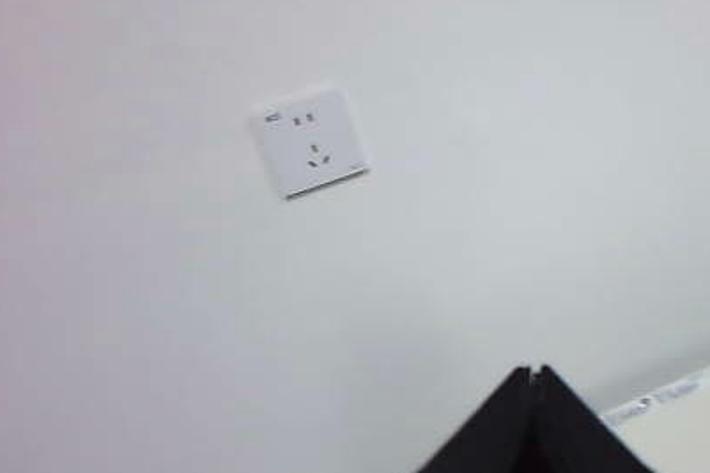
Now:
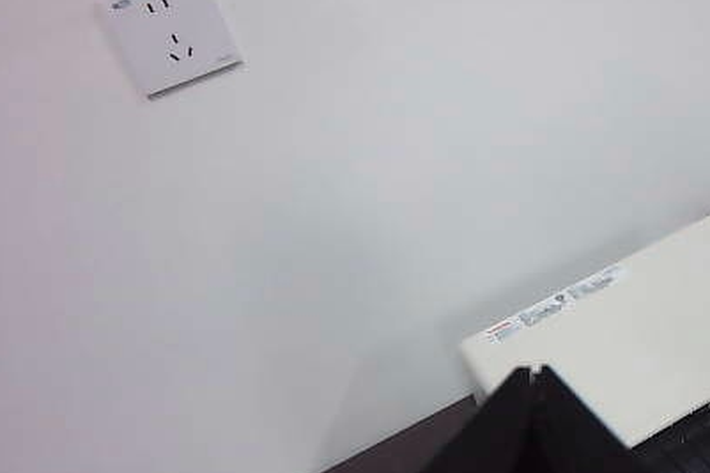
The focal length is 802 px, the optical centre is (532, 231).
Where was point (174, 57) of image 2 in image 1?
[312, 164]
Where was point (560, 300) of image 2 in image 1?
[645, 403]
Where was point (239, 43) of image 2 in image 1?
[368, 154]
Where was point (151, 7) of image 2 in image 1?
[297, 121]
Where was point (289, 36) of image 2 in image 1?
[410, 148]
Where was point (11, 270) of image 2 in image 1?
[153, 345]
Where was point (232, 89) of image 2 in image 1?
[357, 193]
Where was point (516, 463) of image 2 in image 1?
on the gripper
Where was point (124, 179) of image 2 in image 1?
[258, 269]
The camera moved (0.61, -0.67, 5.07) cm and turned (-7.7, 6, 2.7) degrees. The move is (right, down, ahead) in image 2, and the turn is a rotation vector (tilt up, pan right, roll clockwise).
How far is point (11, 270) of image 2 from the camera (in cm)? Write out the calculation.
In image 1: (153, 345)
Lens distortion: small
With the camera's turn undone = (153, 345) rotated by (7.7, -6, -2.7) degrees = (53, 260)
Disparity in x = 53 - 11 = 42 px
Pixels from centre = 53 - 532 = -479 px
Depth = (focal length * move right - pixels from centre * move ahead) / disparity = (802 * 0.61 - (-479) * 5.07) / 42 = (489.22 - (-2428.53)) / 42 = 2917.75 / 42 = 69.5 cm
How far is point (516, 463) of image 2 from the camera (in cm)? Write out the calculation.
In image 1: it moves with the camera, so can't triangulate
Depth: about 10.0 cm
